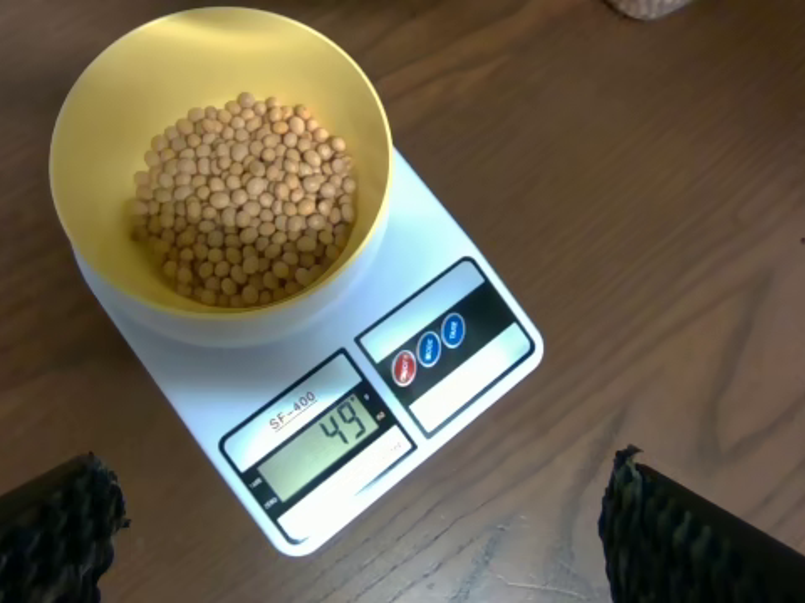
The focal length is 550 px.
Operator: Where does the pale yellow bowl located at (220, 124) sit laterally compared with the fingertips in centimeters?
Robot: Left: 6 centimetres
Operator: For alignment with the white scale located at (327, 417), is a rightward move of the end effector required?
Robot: Nope
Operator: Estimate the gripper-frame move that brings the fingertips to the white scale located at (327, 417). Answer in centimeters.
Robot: Left: 2 centimetres, down: 8 centimetres and forward: 12 centimetres
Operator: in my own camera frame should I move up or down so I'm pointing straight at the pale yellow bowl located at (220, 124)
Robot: Up
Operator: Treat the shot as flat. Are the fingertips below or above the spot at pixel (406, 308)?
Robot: Below
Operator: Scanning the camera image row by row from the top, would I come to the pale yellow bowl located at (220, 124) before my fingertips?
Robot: Yep
